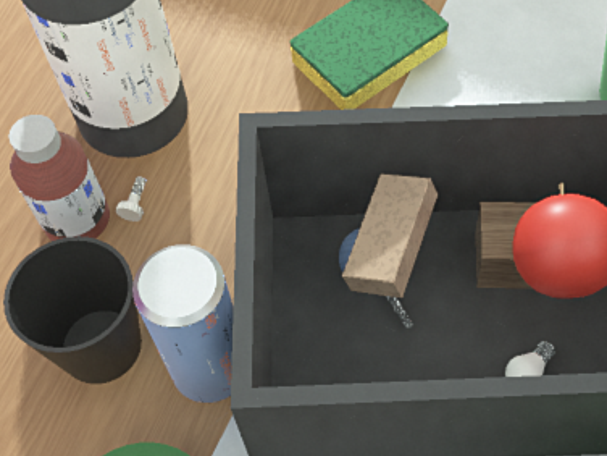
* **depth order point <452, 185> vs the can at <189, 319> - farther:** point <452, 185>
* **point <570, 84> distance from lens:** 31.8 in
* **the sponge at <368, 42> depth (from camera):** 31.8 in
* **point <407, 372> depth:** 27.3 in
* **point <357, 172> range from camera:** 27.8 in
